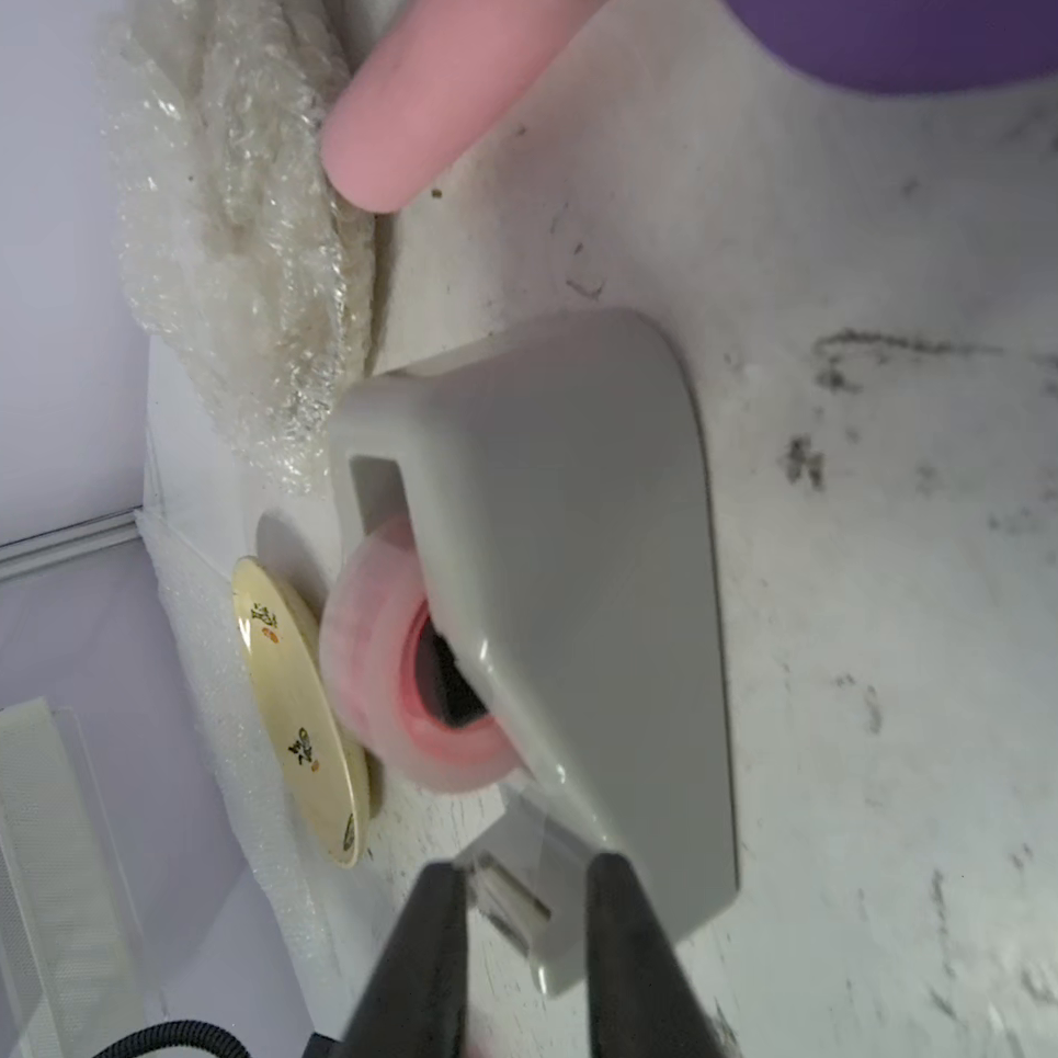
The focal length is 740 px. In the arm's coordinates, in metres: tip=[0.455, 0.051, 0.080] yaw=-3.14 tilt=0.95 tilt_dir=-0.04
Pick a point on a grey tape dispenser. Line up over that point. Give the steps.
Grey tape dispenser: at (571, 577)
Going straight down, the gripper lands at: (812, 711)
Error right in the picture ≈ -0.028 m
Error up in the picture ≈ 0.022 m
Picture right, in the arm's axes = (cos(yaw), sin(yaw)) = (cos(-3.14), sin(-3.14)) = (-1.000, -0.002)
Picture up, in the arm's axes = (-sin(yaw), cos(yaw)) = (0.002, -1.000)
Move = error right × picture right + error up × picture up = -0.028 × (-1.000, -0.002) + 0.022 × (0.002, -1.000) = (0.028, -0.022) m
New position = tip + move = (0.455, 0.051) + (0.028, -0.022) = (0.483, 0.029) m
Length of the move = √(0.028² + (-0.022)²) = 0.036 m
Lined up already (within 0.02 m)? 0.036 ≥ 0.02, so no
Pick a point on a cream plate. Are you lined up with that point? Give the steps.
Cream plate: at (302, 712)
Going straight down, the gripper lands at: (812, 711)
Error right in the picture ≈ -0.296 m
Error up in the picture ≈ -0.205 m
Picture right, in the arm's axes = (cos(yaw), sin(yaw)) = (cos(-3.14), sin(-3.14)) = (-1.000, -0.002)
Picture up, in the arm's axes = (-sin(yaw), cos(yaw)) = (0.002, -1.000)
Move = error right × picture right + error up × picture up = -0.296 × (-1.000, -0.002) + (-0.205) × (0.002, -1.000) = (0.296, 0.206) m
New position = tip + move = (0.455, 0.051) + (0.296, 0.206) = (0.751, 0.257) m
Length of the move = √(0.296² + 0.206²) = 0.361 m
Lined up (within 0.02 m)? 0.361 ≥ 0.02, so no
